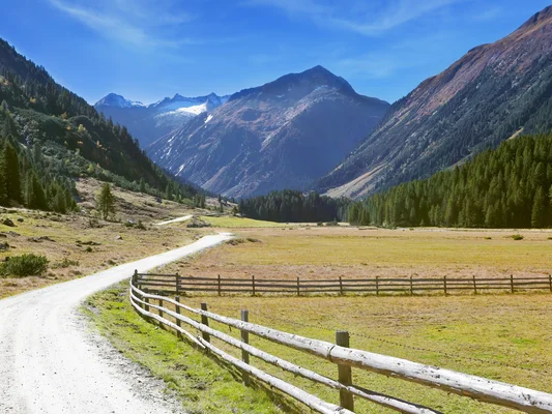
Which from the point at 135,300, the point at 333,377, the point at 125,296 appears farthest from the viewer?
the point at 125,296

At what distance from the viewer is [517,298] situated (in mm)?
32579

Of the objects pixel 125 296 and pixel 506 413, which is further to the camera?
pixel 125 296

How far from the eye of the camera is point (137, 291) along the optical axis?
24373 millimetres

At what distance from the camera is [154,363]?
1270 cm

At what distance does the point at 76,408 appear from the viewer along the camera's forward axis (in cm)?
900

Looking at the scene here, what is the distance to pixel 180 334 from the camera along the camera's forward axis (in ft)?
55.0

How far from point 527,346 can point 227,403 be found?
48.9 ft

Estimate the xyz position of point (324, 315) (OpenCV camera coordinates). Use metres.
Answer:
(3.12, 6.95, 26.45)

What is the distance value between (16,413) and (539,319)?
2631 cm

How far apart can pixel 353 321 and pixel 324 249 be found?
2014 inches

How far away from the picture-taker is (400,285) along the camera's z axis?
116 feet

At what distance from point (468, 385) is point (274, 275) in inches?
1556

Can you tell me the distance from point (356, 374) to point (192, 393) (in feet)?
20.9

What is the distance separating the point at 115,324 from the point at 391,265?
131 feet

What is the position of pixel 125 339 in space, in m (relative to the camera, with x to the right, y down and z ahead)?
(-5.82, 5.17, 16.04)

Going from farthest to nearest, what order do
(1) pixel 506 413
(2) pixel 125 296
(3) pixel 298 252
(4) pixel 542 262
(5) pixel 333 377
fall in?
(3) pixel 298 252 > (4) pixel 542 262 > (2) pixel 125 296 > (5) pixel 333 377 > (1) pixel 506 413

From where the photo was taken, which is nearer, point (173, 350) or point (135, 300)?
point (173, 350)

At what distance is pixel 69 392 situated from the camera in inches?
389

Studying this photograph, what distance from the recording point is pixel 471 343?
18.8 meters

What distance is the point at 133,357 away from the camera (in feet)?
43.5

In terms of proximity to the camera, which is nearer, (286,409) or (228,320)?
(286,409)

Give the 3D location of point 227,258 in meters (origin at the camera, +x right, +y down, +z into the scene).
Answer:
(-7.16, 7.58, 60.81)
